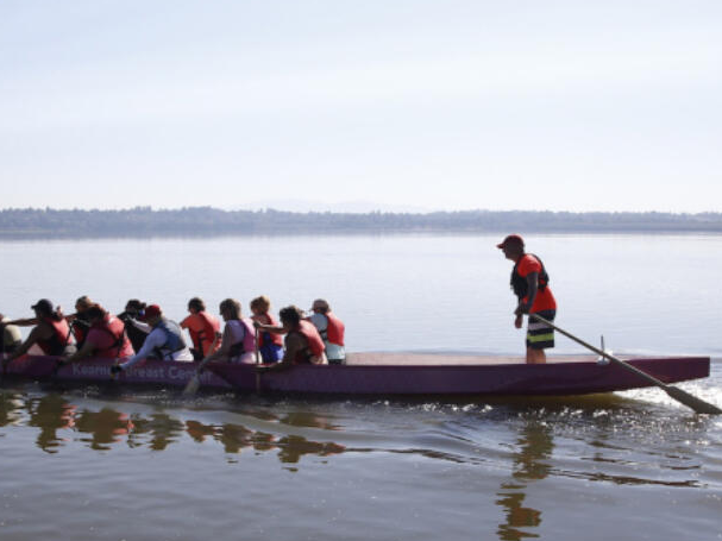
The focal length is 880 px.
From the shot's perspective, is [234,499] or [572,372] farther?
[572,372]

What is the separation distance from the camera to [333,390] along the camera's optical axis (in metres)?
11.9

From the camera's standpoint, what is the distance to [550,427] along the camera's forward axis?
10.3m

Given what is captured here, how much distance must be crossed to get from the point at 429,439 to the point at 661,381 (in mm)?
3183

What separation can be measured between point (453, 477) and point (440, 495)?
59 cm

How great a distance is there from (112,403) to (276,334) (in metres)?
2.51

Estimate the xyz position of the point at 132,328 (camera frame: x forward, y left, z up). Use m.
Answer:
(13.58, 3.59, -0.92)

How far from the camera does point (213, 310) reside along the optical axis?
1288 inches

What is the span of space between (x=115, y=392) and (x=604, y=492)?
7.59 metres

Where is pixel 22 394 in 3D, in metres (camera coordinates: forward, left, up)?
(12.80, 5.07, -1.85)

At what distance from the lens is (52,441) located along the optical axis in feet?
32.5

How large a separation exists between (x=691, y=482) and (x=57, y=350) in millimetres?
9567

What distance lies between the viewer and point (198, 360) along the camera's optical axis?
12710 mm

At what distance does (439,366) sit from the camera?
11421 millimetres

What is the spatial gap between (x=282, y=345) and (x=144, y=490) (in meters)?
5.28

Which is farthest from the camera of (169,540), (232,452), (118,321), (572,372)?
(118,321)

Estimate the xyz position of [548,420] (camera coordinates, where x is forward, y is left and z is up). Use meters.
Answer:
(10.67, -2.28, -1.84)

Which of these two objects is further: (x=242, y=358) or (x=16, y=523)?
(x=242, y=358)

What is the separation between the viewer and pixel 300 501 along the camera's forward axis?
300 inches

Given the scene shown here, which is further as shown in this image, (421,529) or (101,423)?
(101,423)

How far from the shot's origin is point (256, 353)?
12.5 metres

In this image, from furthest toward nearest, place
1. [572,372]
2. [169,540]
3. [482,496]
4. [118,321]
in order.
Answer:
[118,321] → [572,372] → [482,496] → [169,540]

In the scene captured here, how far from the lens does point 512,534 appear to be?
6.72m
